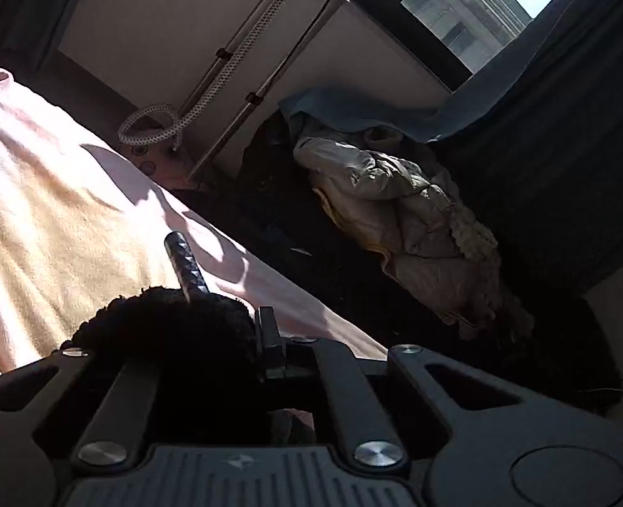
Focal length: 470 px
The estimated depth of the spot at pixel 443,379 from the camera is 0.1 metres.
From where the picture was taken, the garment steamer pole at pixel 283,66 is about 1.1 metres away.
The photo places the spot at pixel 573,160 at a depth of 1.5 metres.
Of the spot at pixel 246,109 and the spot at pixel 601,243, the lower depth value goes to the spot at pixel 246,109.
